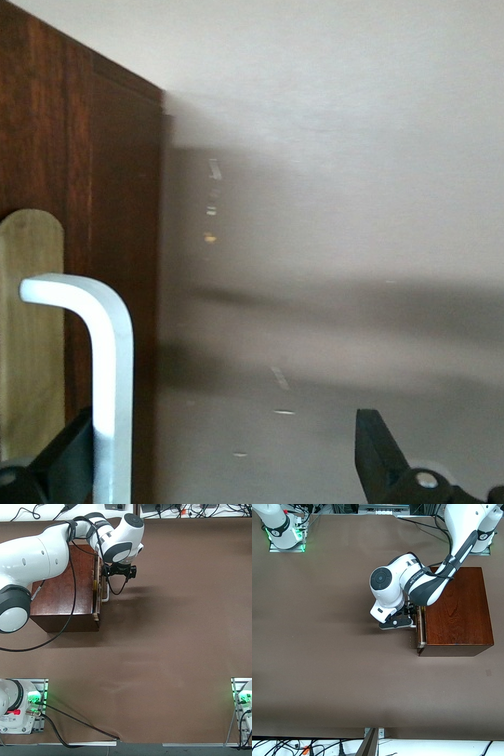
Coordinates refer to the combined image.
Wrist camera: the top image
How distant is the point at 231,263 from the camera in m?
0.275

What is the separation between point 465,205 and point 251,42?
0.521 ft

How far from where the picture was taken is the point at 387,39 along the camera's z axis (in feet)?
0.770

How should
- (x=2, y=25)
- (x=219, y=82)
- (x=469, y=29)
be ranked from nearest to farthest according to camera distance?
(x=2, y=25) → (x=469, y=29) → (x=219, y=82)

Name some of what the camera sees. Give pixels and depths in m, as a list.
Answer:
- white handle (110, 396): 0.134 m

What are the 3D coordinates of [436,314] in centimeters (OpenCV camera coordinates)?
(11.0, 3.7, 24.7)

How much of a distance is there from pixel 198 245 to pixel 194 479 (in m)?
0.173

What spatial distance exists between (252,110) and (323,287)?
0.385 feet

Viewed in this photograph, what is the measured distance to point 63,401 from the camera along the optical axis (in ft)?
0.555

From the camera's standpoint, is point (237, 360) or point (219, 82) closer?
point (219, 82)

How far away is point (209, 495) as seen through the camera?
0.992ft

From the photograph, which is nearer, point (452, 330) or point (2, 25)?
point (2, 25)

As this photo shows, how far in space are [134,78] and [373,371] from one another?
22.3 cm

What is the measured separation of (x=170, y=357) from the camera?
296mm

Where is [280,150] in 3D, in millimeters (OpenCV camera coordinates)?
(18, -62, 258)

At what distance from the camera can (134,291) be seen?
0.251 metres

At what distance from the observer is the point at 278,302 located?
0.889 ft

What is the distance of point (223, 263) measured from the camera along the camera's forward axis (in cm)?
27.6
